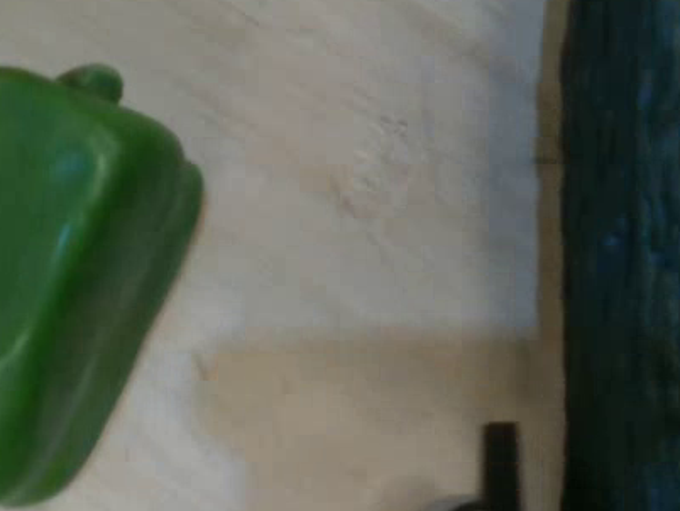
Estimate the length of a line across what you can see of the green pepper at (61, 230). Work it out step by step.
Real size ≈ 8.3 cm
Endpoints: (61, 76), (61, 489)
Size in the image = 489 − 76 = 413 px
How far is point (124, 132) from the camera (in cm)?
18.2
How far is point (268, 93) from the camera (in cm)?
22.3
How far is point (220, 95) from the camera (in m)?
0.22
